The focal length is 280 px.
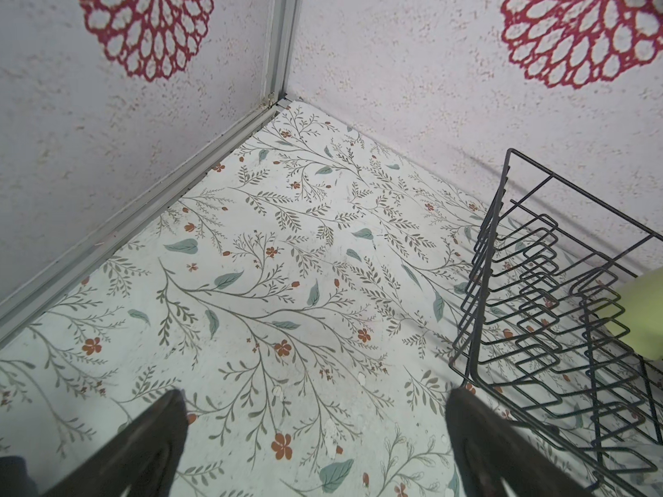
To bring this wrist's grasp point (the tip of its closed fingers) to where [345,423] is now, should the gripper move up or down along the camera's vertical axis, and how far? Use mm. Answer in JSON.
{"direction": "down", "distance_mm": 101}

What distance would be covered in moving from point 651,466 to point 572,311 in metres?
0.17

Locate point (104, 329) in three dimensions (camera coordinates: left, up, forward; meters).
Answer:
(0.200, -0.067, 0.238)

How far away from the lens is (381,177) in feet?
1.53

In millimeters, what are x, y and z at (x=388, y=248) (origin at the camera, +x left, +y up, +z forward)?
(-77, 0, 388)

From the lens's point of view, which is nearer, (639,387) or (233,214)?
(233,214)

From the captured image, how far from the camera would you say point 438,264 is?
39.9 cm

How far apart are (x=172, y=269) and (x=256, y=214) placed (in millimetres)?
115

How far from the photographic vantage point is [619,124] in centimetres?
40.9

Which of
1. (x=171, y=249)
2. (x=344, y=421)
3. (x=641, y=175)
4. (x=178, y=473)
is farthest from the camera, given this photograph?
(x=641, y=175)

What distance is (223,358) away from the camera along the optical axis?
255 mm

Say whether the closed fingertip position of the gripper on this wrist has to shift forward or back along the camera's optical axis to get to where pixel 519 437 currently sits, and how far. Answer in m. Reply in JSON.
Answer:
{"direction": "back", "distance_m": 0.029}

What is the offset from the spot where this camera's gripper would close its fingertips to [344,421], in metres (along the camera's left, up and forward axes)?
(-0.016, -0.099, 0.164)

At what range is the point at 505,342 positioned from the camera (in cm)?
36.2

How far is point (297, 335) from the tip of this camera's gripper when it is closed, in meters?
0.20

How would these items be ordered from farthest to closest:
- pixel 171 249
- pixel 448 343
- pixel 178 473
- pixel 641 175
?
pixel 641 175 → pixel 448 343 → pixel 171 249 → pixel 178 473

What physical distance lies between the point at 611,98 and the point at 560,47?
100 mm

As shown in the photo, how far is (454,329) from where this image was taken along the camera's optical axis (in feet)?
1.15

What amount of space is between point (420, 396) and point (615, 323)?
29.2 centimetres

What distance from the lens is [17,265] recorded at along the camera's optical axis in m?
0.26

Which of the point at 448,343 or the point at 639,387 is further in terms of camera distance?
the point at 639,387

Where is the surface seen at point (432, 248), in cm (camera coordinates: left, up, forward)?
(-14.6, 0.0, 41.3)

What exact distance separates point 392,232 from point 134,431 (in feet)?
1.20

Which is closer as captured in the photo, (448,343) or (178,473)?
(178,473)

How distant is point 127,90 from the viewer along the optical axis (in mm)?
285

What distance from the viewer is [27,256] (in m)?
0.27

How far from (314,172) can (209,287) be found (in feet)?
0.75
